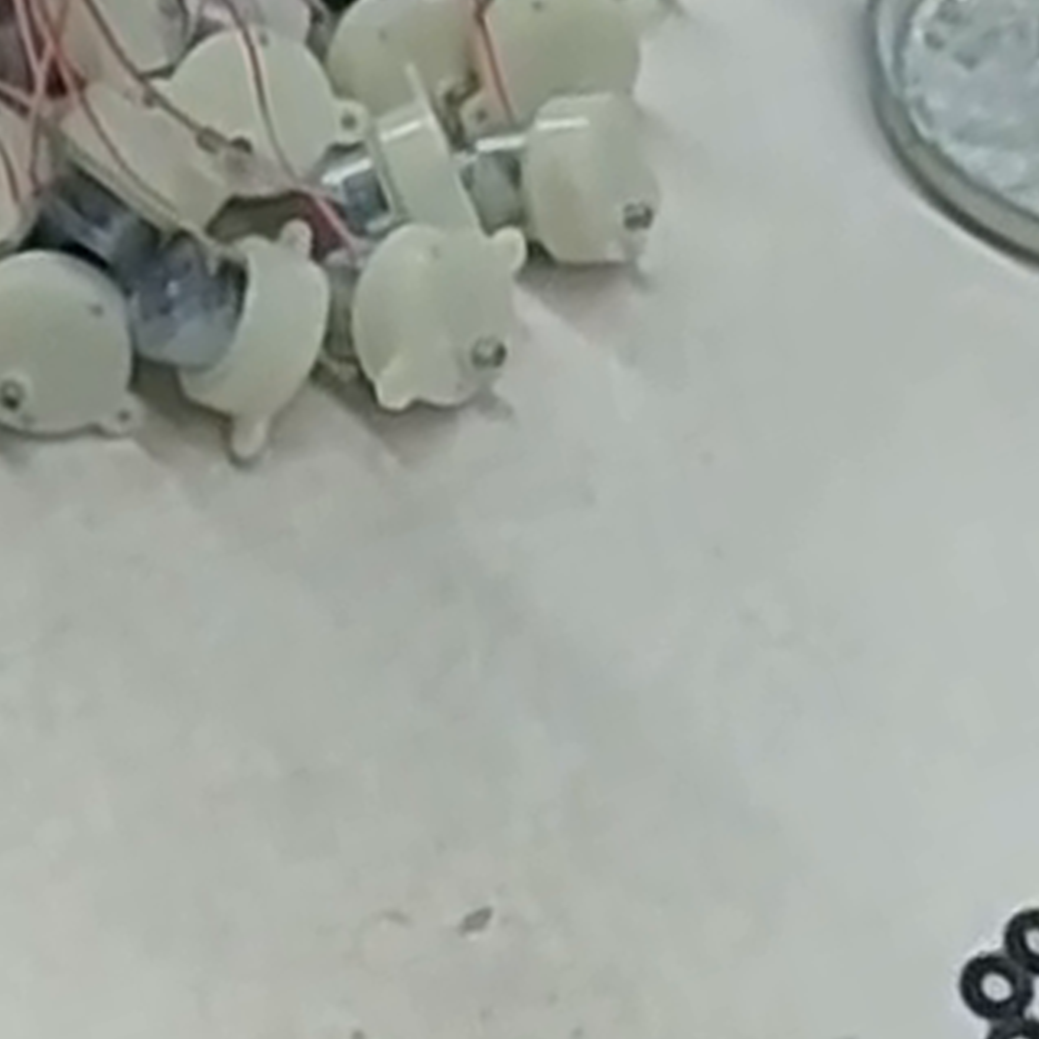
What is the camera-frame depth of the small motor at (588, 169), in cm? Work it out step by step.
Opposite edges: (590, 94), (590, 268)
True size across the line of sight ≈ 3.3 cm
Size in the image = 268 - 94 = 174 px
Focal length ≈ 2220 px
Distance from the camera = focal length · true size / size in the image = 2220 · 3.3 / 174 = 42.1 cm
